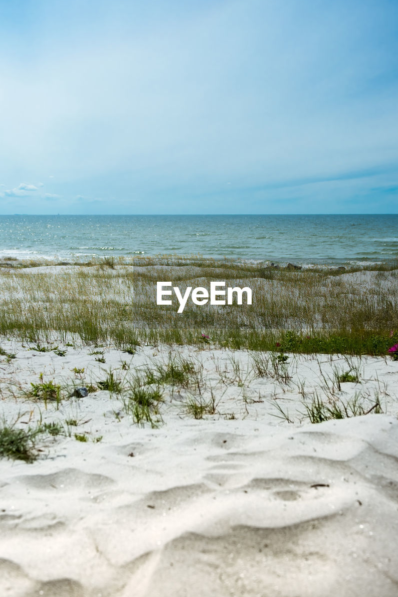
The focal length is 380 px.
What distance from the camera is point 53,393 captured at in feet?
13.4

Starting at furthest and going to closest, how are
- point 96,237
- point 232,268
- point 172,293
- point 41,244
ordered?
point 96,237
point 41,244
point 232,268
point 172,293

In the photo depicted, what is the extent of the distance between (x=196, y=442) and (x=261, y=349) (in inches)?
137

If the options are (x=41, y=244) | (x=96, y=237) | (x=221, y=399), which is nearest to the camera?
(x=221, y=399)

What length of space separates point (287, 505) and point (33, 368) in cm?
423

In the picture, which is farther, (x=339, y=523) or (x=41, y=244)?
(x=41, y=244)

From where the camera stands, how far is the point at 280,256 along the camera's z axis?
31.5m

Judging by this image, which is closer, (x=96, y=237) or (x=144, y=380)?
(x=144, y=380)

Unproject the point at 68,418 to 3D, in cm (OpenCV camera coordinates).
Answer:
(-121, 111, 348)

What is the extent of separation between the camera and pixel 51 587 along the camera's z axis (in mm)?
1690

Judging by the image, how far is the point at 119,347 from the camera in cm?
647

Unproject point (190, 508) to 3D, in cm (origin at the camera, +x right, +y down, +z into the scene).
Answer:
(-5, 115, 208)

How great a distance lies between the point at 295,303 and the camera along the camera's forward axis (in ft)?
34.8

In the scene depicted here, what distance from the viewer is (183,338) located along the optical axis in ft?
23.2

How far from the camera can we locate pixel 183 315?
30.8 ft

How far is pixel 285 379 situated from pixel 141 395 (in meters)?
1.82

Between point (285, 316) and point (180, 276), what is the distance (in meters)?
7.27

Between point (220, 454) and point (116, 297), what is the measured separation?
31.9 feet

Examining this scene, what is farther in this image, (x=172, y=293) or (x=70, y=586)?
(x=172, y=293)

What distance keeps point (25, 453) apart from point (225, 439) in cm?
147

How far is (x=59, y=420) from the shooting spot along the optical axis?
11.2 feet

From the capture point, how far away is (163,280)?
1497 cm

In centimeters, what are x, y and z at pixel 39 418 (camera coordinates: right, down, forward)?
(-151, 114, 357)
